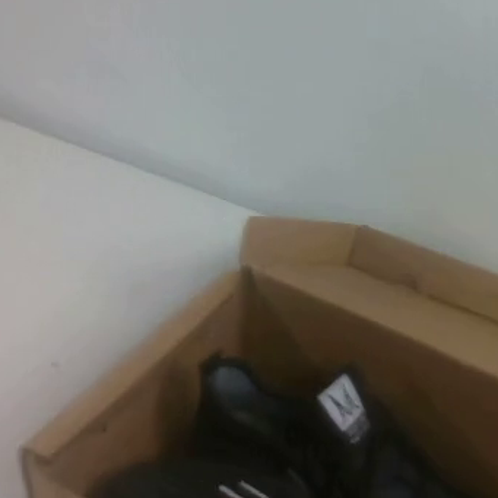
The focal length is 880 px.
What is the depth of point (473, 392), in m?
0.590
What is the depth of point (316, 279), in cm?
67.9
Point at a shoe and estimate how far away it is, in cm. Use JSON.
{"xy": [173, 482], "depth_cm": 55.9}
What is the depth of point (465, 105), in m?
0.747
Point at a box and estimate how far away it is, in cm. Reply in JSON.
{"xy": [481, 359], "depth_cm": 59.9}
